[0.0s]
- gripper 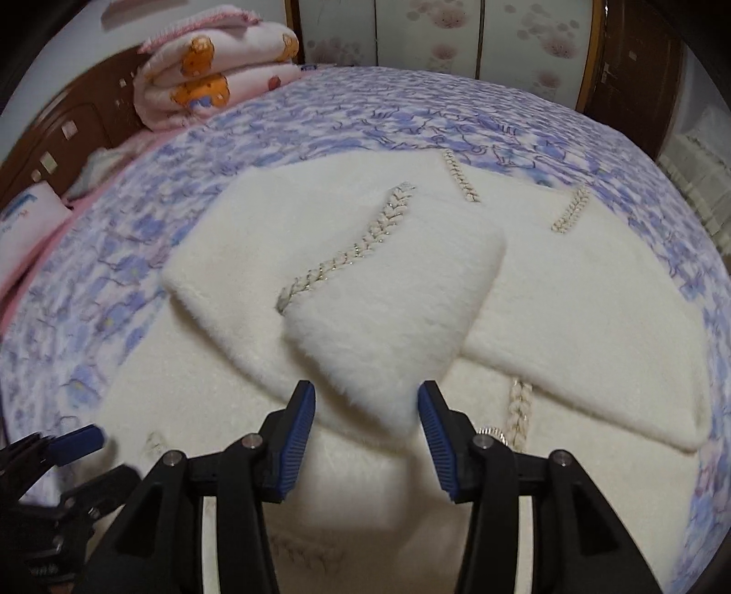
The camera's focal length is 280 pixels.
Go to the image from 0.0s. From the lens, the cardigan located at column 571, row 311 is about 0.179 meters away.
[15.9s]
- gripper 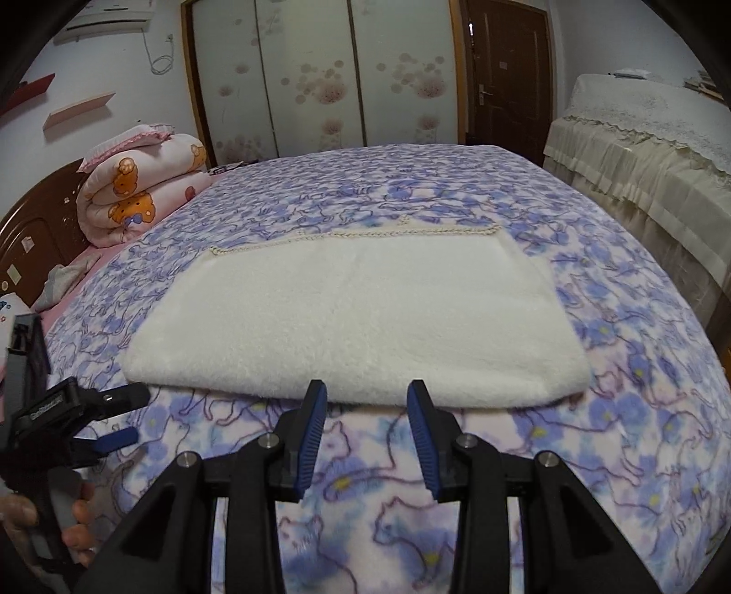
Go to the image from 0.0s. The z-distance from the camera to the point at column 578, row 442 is 0.129 meters.
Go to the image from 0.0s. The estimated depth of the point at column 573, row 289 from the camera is 0.189 meters.
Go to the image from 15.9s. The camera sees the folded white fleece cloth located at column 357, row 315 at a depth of 0.278 meters.
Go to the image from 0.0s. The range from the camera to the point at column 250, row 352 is 0.167 meters.
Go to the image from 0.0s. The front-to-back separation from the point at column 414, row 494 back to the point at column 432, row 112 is 0.324 meters.
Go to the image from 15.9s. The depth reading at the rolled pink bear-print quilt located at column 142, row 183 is 0.751 meters.
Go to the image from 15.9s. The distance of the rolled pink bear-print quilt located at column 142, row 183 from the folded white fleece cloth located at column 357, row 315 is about 1.128 meters.
